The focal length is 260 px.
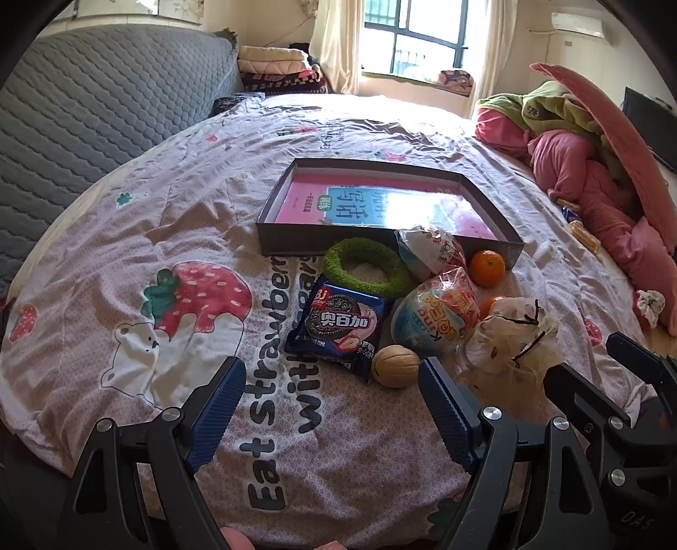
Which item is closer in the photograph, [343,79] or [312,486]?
[312,486]

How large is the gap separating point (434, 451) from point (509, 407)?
7.0 cm

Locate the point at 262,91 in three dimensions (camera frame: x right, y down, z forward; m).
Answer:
(-0.532, -1.462, 1.454)

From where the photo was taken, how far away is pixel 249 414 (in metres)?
0.152

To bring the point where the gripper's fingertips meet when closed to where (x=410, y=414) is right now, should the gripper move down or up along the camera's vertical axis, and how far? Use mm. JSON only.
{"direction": "down", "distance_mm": 49}

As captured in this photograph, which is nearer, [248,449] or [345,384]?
[248,449]

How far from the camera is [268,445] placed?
0.141 m

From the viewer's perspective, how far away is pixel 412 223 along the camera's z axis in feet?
1.025

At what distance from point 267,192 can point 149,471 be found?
37.4 centimetres

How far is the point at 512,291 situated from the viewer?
0.781ft

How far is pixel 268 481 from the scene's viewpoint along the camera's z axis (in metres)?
0.128

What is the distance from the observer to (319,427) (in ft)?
0.496

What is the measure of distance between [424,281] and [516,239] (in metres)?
0.162

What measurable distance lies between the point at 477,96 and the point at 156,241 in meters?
3.244

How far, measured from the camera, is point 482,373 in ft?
0.536

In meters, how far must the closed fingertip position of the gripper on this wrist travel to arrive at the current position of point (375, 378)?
0.054

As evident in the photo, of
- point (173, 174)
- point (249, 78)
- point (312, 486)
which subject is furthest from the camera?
point (249, 78)

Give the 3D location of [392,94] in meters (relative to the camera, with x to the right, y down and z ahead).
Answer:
(0.634, -2.134, 2.204)

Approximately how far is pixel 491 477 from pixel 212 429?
3.43 inches

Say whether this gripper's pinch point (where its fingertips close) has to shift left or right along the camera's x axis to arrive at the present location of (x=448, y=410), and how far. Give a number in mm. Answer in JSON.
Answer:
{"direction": "right", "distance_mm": 41}

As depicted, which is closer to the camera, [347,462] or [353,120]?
[347,462]

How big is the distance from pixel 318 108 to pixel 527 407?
42.61 inches

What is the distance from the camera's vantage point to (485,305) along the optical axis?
210 millimetres

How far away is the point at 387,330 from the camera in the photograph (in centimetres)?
20.2

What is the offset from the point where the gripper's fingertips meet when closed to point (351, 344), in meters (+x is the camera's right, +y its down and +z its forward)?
(0.012, 0.002, 0.048)

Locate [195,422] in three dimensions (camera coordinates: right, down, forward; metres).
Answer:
(-0.043, 0.041, 0.066)

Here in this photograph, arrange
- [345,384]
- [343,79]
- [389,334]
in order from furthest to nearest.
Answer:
[343,79]
[389,334]
[345,384]
